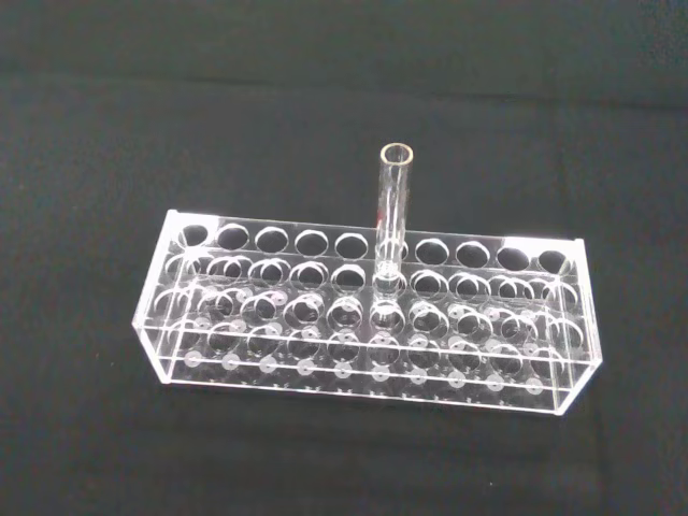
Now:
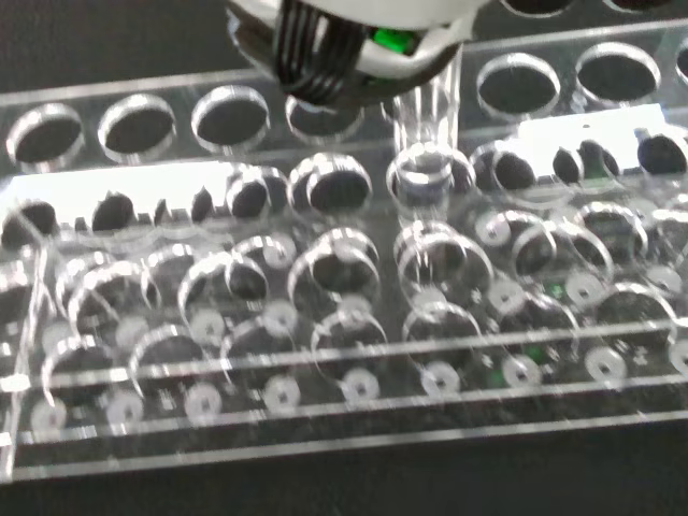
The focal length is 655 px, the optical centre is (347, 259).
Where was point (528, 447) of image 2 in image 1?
[416, 411]
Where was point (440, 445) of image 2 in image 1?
[376, 403]
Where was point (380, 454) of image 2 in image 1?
[347, 403]
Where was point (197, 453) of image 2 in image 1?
[262, 388]
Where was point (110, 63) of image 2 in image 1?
[234, 181]
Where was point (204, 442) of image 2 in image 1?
[261, 382]
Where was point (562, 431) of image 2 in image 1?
[433, 406]
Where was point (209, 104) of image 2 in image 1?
[303, 235]
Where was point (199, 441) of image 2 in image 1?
[258, 381]
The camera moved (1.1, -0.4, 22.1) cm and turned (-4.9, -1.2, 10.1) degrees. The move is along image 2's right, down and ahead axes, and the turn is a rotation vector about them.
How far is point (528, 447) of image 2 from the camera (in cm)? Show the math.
In image 1: (416, 411)
Lens distortion: small
With the camera's turn undone = (416, 411) rotated by (4.9, 1.2, -10.1) degrees = (449, 338)
Disparity in y = 338 - 447 = -109 px
Pixels from centre = 338 - 259 = 79 px
Depth = (focal length * move down - pixels from centre * move ahead) / disparity = (655 * (-0.4) - 79 * 22.1) / (-109) = (-262 - 1745.9) / (-109) = -2007.9 / (-109) = 18.4 cm
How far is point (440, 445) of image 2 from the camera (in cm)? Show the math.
In image 1: (376, 403)
Lens distortion: small
With the camera's turn undone = (376, 403) rotated by (4.9, 1.2, -10.1) degrees = (409, 337)
Disparity in y = 337 - 445 = -108 px
Pixels from centre = 337 - 259 = 78 px
Depth = (focal length * move down - pixels from centre * move ahead) / disparity = (655 * (-0.4) - 78 * 22.1) / (-108) = (-262 - 1723.8) / (-108) = -1985.8 / (-108) = 18.4 cm
